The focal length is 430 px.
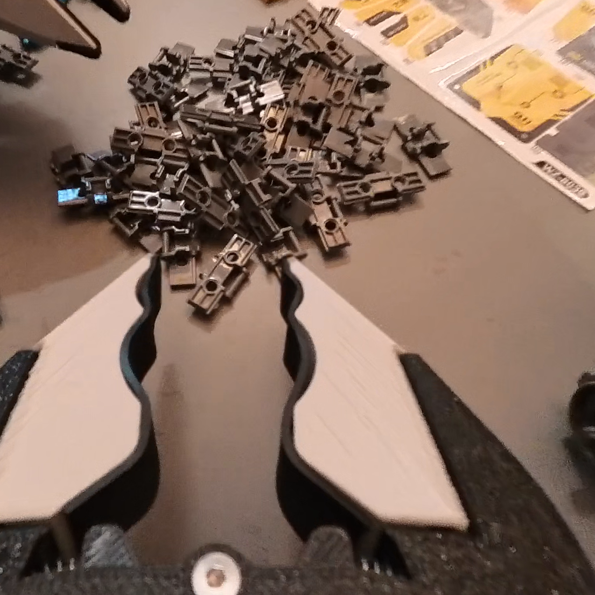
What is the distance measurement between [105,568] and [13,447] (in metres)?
0.030

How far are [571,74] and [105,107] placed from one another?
9.69 inches

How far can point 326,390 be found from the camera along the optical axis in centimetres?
8.6

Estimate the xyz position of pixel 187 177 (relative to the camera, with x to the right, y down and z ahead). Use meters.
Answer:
(-0.047, -0.050, 0.174)

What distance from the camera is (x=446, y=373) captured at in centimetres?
17.8

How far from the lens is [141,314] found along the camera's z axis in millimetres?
99

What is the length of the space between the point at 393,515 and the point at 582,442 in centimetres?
12.7

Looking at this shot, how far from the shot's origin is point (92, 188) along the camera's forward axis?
18.4 centimetres

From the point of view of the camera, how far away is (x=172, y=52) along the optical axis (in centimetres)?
23.0

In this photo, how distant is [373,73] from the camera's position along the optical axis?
0.241 meters

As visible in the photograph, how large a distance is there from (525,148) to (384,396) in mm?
194

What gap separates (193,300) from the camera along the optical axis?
0.172 meters

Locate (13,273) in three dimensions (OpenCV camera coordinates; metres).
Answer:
(-0.127, -0.011, 0.173)

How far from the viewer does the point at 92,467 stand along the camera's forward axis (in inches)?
2.53

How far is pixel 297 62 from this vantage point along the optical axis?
0.226m

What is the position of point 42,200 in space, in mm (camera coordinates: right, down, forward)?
(-123, -47, 191)
